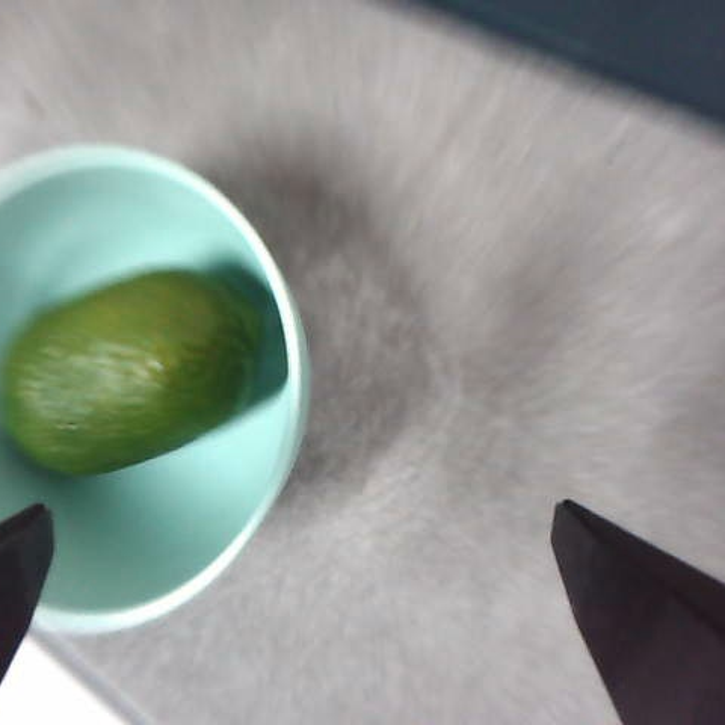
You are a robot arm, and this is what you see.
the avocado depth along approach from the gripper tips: 0.059 metres
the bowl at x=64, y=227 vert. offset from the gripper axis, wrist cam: 0.035 metres up
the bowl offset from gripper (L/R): 0.073 metres left
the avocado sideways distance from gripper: 0.044 metres left
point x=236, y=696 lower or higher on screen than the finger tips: lower
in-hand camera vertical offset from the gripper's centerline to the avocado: 0.006 metres up
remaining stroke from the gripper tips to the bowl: 0.105 metres
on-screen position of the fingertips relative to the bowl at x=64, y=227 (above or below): below
